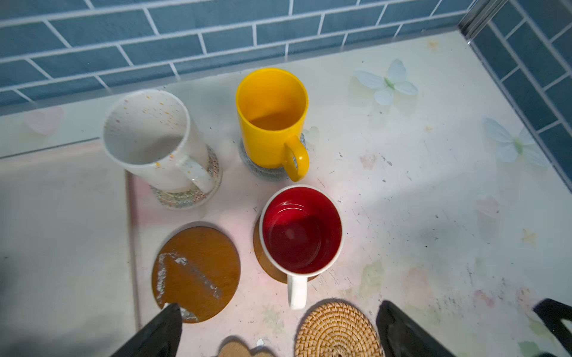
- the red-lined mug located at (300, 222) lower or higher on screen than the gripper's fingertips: Higher.
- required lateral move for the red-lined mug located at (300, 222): Right.
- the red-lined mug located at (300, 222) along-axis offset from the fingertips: 0.170 m.
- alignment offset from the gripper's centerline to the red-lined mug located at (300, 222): Right: 0.033 m; down: 0.070 m.
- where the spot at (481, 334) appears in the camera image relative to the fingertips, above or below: Below.
